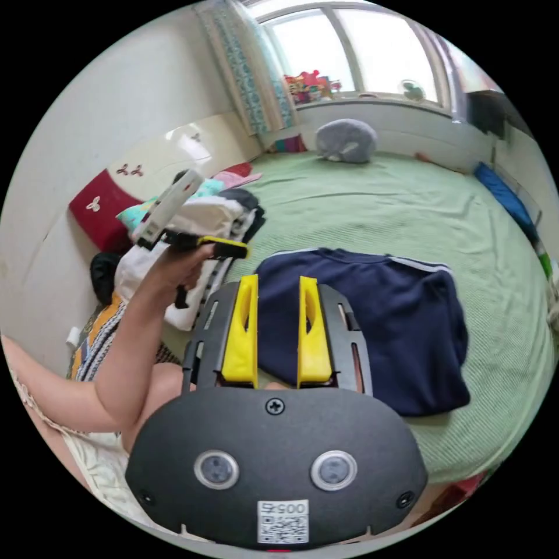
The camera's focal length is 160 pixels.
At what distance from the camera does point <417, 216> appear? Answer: 36.4 centimeters.
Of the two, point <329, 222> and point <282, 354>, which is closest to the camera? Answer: Point <282, 354>.
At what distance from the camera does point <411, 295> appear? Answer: 23.4 centimeters.
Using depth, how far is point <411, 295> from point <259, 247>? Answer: 38.8 centimeters.
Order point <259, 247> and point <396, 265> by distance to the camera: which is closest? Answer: Point <396, 265>.
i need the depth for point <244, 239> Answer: 46.8 centimeters.
